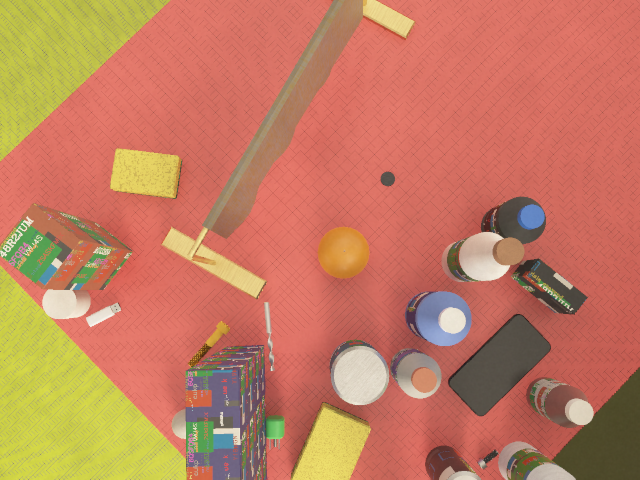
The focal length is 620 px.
The cylinder near [66, 303] sits 85 centimeters from the camera.
The estimated depth of the box near [549, 287] from the camera is 83 centimeters.
The range from the camera to the spot at pixel [552, 166] is 92 centimeters.
